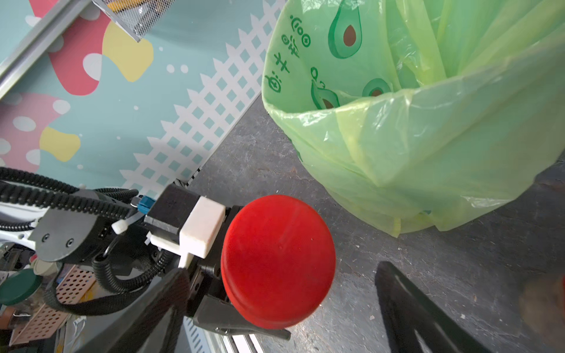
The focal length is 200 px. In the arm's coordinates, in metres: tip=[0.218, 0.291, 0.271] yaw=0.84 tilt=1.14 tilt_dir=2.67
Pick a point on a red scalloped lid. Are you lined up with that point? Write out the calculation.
Red scalloped lid: pixel (278, 259)
Spot straight below the gripper: (367, 307)
Error right in the picture ~ -0.002 m
Error up in the picture ~ 0.011 m
Picture right, in the arm's axes = (cos(yaw), sin(yaw)) = (cos(0.84), sin(0.84)) = (0.667, 0.745)
Picture up, in the arm's axes = (-sin(yaw), cos(yaw)) = (-0.745, 0.667)
Move = error right * picture right + error up * picture up = -0.002 * (0.667, 0.745) + 0.011 * (-0.745, 0.667) = (-0.010, 0.006) m
Target = tip + move = (0.218, 0.291) + (-0.010, 0.006) = (0.208, 0.297) m
Length of the move = sqrt((-0.010)**2 + 0.006**2) = 0.012 m
Lined up (within 0.02 m)? 0.012 < 0.02, so yes
